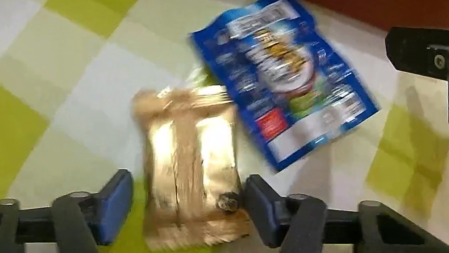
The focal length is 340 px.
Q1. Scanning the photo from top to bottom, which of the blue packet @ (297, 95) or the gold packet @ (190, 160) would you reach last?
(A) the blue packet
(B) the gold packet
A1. B

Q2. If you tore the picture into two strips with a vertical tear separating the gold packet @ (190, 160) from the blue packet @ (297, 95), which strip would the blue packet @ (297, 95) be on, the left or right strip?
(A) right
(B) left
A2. A

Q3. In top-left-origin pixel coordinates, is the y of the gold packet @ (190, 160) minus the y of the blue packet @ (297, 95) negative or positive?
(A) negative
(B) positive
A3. B

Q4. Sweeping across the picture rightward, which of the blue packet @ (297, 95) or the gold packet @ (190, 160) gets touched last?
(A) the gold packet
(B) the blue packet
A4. B

